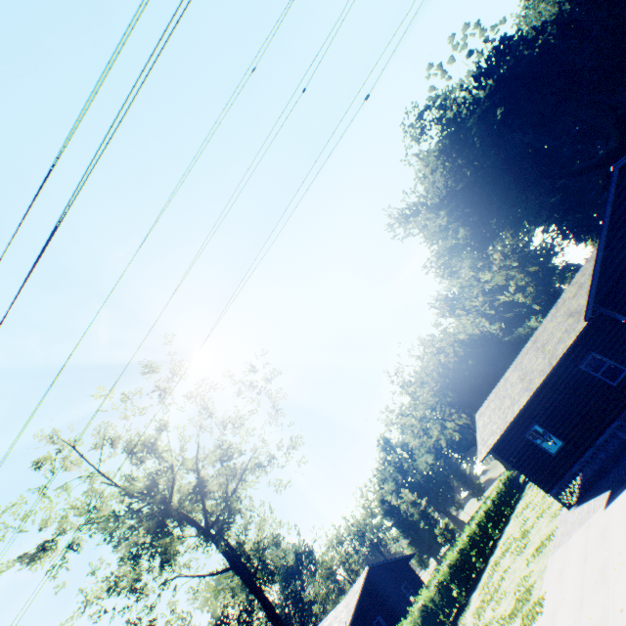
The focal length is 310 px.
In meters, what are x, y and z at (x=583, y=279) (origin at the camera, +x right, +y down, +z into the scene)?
(16.77, -2.09, 19.41)

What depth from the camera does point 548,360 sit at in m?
17.7

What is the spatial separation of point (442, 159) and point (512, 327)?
3206 cm

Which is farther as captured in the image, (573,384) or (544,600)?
(573,384)

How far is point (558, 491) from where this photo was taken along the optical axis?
17.5 meters

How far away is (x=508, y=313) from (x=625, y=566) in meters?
50.6

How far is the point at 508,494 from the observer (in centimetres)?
3884

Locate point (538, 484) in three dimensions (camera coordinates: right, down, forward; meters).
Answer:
(13.02, 9.91, 18.08)

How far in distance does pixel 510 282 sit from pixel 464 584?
34710 mm

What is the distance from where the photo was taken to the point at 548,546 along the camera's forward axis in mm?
16031

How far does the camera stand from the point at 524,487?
3931cm

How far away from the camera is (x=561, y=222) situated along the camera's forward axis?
43.3 m

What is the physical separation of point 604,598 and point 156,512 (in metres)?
19.2

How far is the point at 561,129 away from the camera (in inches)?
1204

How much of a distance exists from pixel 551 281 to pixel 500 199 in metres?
42.5

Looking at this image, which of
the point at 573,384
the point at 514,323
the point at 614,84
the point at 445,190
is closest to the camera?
the point at 573,384

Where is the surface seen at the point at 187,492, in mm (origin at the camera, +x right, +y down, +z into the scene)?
(-7467, 10662, 18594)

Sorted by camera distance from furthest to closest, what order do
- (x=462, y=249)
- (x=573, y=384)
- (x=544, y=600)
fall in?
(x=462, y=249) > (x=573, y=384) > (x=544, y=600)

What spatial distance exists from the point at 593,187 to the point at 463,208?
1768 centimetres

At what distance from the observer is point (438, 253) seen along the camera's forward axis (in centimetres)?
4462

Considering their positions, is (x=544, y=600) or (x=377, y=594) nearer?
(x=544, y=600)

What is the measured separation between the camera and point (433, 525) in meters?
77.8

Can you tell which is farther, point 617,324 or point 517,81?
point 517,81
